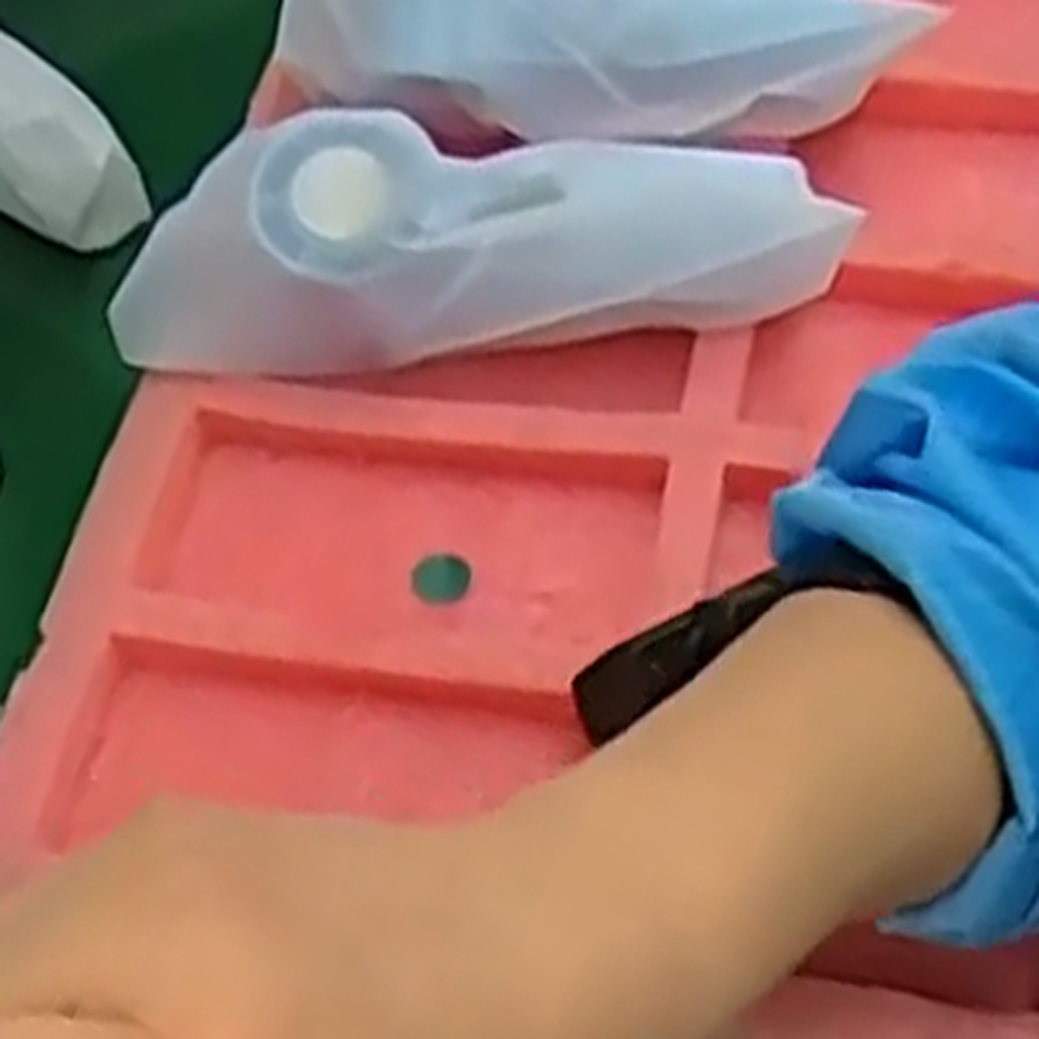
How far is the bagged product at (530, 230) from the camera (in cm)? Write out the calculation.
Edges: (146, 239), (853, 239)
Real span ~ 20.7 cm
Span in the image = 853 - 146 = 707 px
Focal length ~ 1810 px
Depth = focal length * real span / span in the image = 1810 * 20.7 / 707 = 53.0 cm
